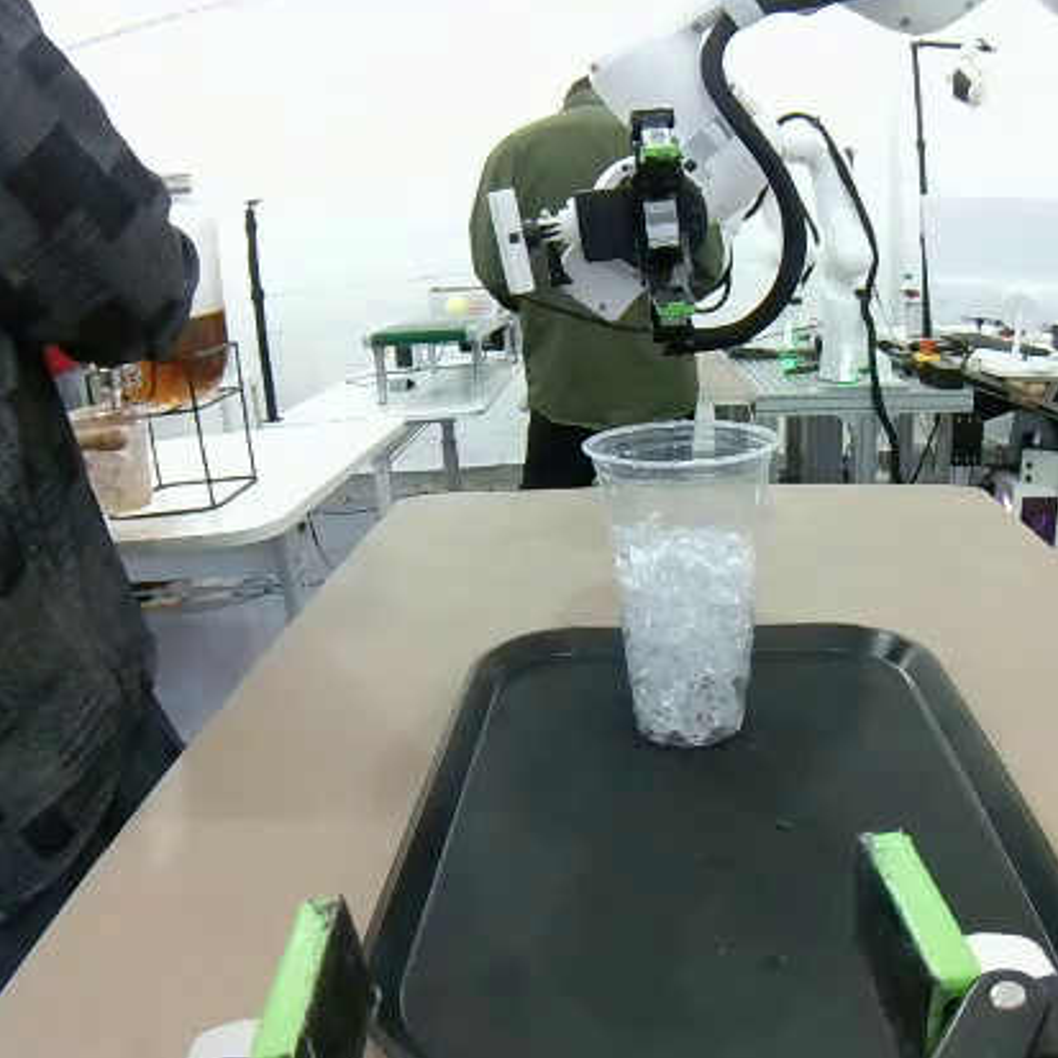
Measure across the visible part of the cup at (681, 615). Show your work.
Physical size ≈ 16.0 cm
Edges: (681, 423), (681, 746)
Size in the image = 746 − 423 = 323 px
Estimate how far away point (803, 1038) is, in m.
0.279
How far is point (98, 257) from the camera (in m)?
0.417
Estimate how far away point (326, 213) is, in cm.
326.7
